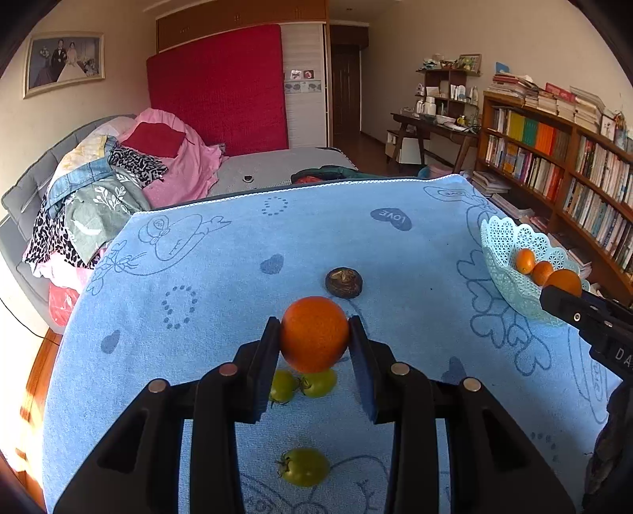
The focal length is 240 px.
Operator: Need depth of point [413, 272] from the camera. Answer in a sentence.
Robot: From the viewpoint of this photo, point [413, 272] is 0.296 m away.
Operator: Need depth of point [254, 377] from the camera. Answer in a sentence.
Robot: From the viewpoint of this photo, point [254, 377] is 0.071 m away.
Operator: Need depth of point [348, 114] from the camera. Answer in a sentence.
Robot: From the viewpoint of this photo, point [348, 114] is 4.682 m away.
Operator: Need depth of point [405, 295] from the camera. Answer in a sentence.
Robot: From the viewpoint of this photo, point [405, 295] is 0.270 m away.
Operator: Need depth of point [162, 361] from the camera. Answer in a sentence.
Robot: From the viewpoint of this photo, point [162, 361] is 0.200 m away.
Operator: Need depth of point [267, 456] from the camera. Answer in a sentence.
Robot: From the viewpoint of this photo, point [267, 456] is 0.144 m away.
